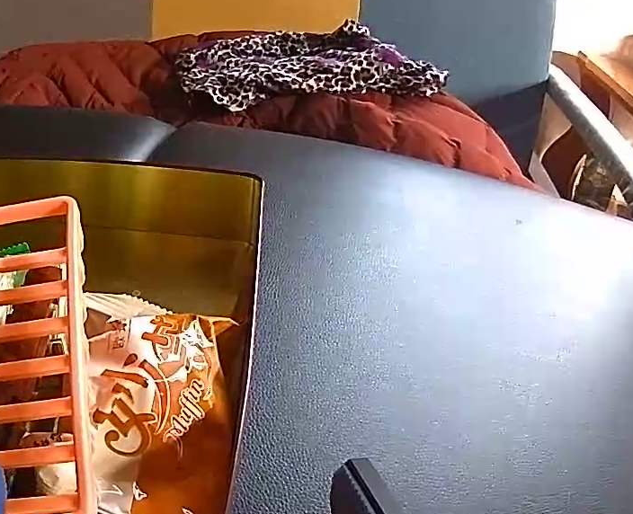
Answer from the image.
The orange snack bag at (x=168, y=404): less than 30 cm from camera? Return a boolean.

True

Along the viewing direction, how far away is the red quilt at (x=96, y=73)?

Around 79.7 cm

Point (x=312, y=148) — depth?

Around 50.1 cm

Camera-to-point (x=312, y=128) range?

Around 67.2 cm

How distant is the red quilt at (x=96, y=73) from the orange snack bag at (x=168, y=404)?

Around 75.8 cm

